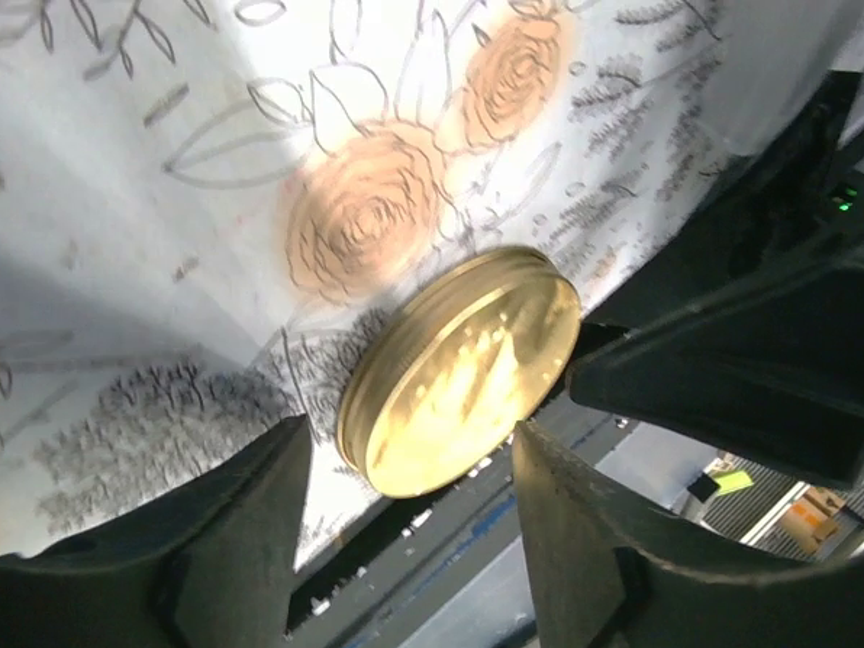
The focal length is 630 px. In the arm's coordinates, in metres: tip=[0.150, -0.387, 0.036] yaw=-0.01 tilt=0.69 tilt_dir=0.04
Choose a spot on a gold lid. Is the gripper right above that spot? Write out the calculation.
Gold lid: pixel (455, 373)
Where the gripper would land: (374, 396)
Gap right in the picture ≈ 0.021 m
Gap up in the picture ≈ -0.002 m
Picture right, in the arm's axes = (cos(yaw), sin(yaw)) = (cos(-0.01), sin(-0.01)) = (1.000, -0.010)
Picture up, in the arm's axes = (-sin(yaw), cos(yaw)) = (0.010, 1.000)
Move = gap right · picture right + gap up · picture up = 0.021 · (1.000, -0.010) + (-0.002) · (0.010, 1.000) = (0.021, -0.002) m
Target = tip + move = (0.150, -0.387) + (0.021, -0.002) = (0.171, -0.389) m
Length of the move = √(0.021² + (-0.002)²) = 0.021 m
Lined up (within 0.02 m)? 0.021 ≥ 0.02, so no
